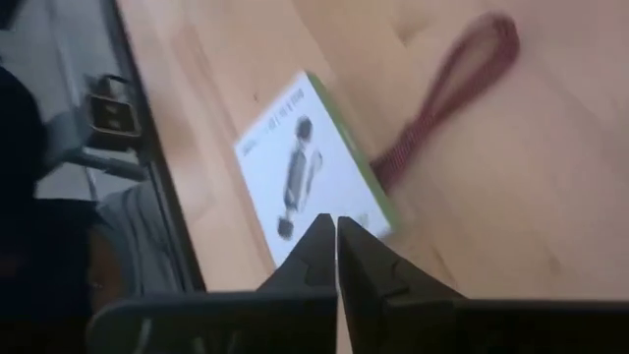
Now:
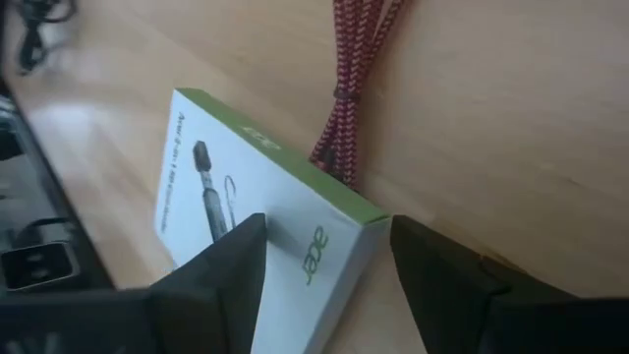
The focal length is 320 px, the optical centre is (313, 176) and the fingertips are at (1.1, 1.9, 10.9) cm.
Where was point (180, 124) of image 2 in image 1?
[298, 98]
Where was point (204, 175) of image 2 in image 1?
[301, 142]
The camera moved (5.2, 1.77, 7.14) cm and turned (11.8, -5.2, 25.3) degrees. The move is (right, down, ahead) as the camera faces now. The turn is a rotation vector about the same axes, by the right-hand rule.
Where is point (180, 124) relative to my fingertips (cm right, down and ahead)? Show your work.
In image 1: (298, 98)
Lens distortion: small
With the camera's turn undone = (298, 98) rotated by (-11.8, 5.2, -25.3) degrees = (309, 171)
Shift in x = 309 - 180 = 129 px
Pixels from centre = 309 - 313 = -4 px
Depth = (focal length * move right - pixels from centre * move ahead) / shift = (320 * 5.2 - (-4) * 7.14) / 129 = (1664 - (-28.56)) / 129 = 1692.56 / 129 = 13.1 cm
Right of the camera = (x - centre x) * depth / focal length = (180 - 313) * 13.1 / 320 = -5.4 cm
Down from the camera = (y - centre y) * depth / focal length = (124 - 176) * 13.1 / 320 = -2.1 cm
Offset = (right, down, depth) - fingertips = (-5.4, -2.1, 13.1) - (1.1, 1.9, 10.9) = (-6.5, -4.0, 2.2) cm
Between the fingers? no
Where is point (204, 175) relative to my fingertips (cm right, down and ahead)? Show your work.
In image 1: (301, 142)
Lens distortion: small
With the camera's turn undone = (301, 142) rotated by (-11.8, 5.2, -25.3) degrees = (330, 208)
Shift in x = 330 - 204 = 126 px
Pixels from centre = 330 - 313 = 17 px
Depth = (focal length * move right - pixels from centre * move ahead) / shift = (320 * 5.2 - 17 * 7.14) / 126 = (1664 - 121.38) / 126 = 1542.62 / 126 = 12.2 cm
Right of the camera = (x - centre x) * depth / focal length = (204 - 313) * 12.2 / 320 = -4.2 cm
Down from the camera = (y - centre y) * depth / focal length = (175 - 176) * 12.2 / 320 = 0.0 cm
Offset = (right, down, depth) - fingertips = (-4.2, 0.0, 12.2) - (1.1, 1.9, 10.9) = (-5.3, -1.9, 1.3) cm
Between the fingers? no
